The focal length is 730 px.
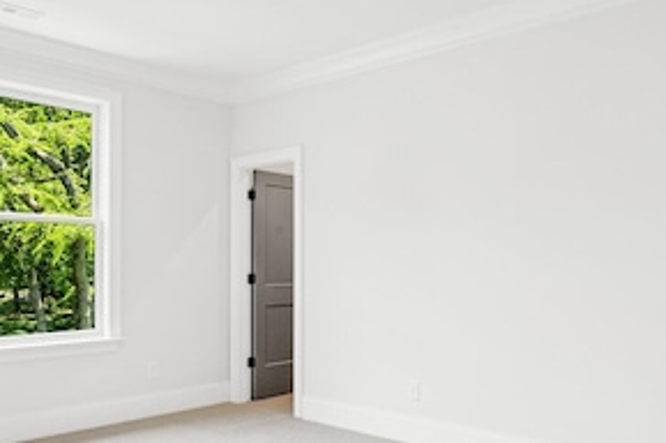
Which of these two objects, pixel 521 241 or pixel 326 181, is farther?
pixel 326 181

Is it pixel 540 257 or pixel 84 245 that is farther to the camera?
pixel 84 245

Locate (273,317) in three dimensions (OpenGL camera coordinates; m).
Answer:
(-0.53, -0.88, -6.59)

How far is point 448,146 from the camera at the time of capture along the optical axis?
4.77 m

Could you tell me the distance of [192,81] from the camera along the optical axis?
20.0 ft

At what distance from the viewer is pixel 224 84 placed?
20.6 feet

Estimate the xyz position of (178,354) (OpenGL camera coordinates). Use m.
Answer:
(-1.26, -1.10, -5.98)

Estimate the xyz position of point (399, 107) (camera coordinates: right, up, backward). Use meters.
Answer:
(0.47, 0.78, -5.08)

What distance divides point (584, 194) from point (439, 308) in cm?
125

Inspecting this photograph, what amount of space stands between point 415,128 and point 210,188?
2.09 meters

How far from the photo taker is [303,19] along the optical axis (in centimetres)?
467

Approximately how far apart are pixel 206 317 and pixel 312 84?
2.14m

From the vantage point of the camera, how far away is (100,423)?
5.43 metres

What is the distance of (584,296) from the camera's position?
4.01 metres

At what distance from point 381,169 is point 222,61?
4.97ft

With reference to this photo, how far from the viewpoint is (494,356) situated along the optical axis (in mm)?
4437

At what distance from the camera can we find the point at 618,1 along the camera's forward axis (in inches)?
155

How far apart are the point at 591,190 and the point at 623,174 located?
0.66ft

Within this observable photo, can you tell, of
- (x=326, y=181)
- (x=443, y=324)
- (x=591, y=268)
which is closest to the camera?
(x=591, y=268)

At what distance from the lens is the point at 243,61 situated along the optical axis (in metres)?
5.62

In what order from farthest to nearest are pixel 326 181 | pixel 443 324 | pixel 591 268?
pixel 326 181
pixel 443 324
pixel 591 268

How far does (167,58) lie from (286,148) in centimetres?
112
